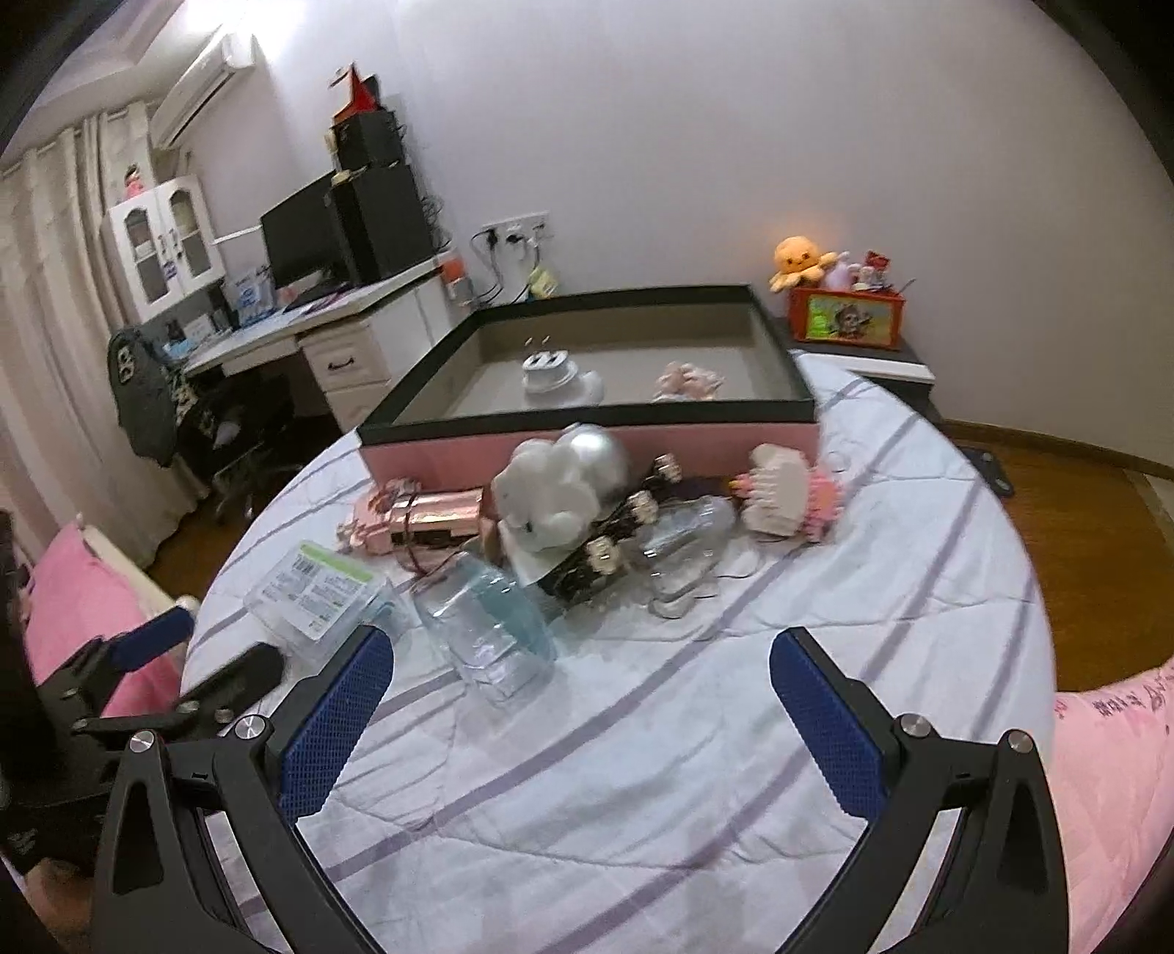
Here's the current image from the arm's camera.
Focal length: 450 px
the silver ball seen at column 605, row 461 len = 42 mm.
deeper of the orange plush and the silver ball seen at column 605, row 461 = The orange plush.
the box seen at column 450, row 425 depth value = 258 mm.
